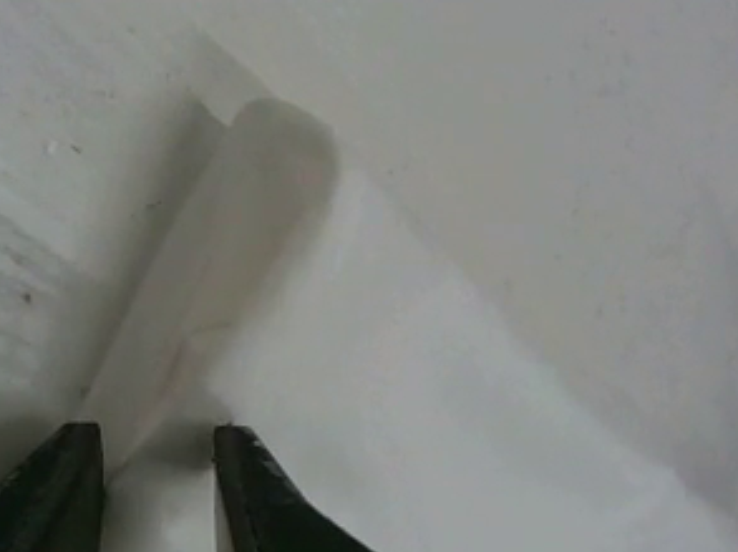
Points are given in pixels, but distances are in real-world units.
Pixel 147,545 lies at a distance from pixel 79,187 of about 61 mm.
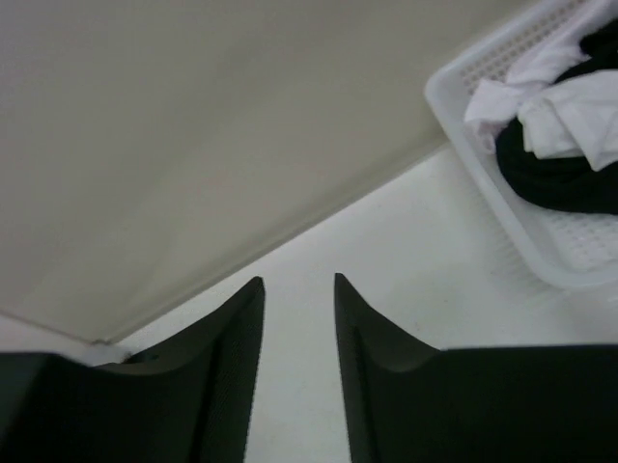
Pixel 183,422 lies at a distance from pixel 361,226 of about 526 mm.
